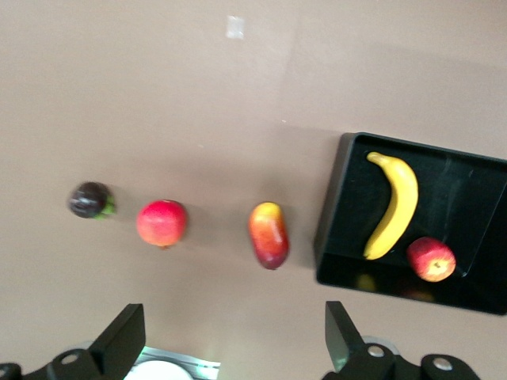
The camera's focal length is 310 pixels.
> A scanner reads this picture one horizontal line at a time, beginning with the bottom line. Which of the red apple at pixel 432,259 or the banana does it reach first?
The red apple
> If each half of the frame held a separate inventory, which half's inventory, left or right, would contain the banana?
Right
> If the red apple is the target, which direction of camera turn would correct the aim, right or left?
Right
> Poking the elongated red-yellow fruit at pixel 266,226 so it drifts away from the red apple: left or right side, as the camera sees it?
Right
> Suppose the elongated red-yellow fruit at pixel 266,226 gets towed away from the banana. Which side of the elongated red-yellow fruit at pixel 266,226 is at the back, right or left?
Right
